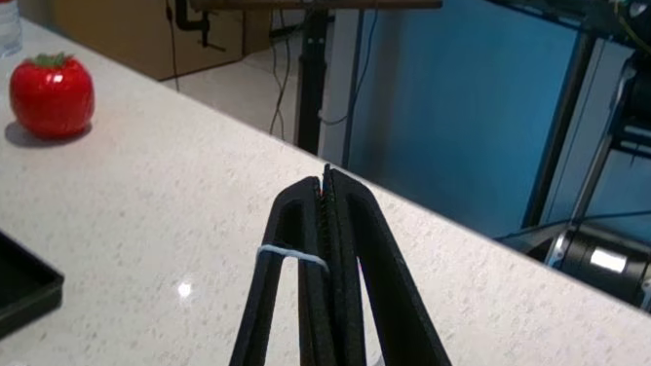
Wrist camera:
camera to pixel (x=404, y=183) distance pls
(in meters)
1.848 m
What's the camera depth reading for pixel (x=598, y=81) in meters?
1.437 m
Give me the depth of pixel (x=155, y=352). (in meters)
0.345 m
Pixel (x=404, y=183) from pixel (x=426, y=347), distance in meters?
1.773 m
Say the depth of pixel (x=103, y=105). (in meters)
0.639 m
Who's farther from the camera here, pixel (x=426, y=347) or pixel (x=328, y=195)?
Pixel (x=328, y=195)
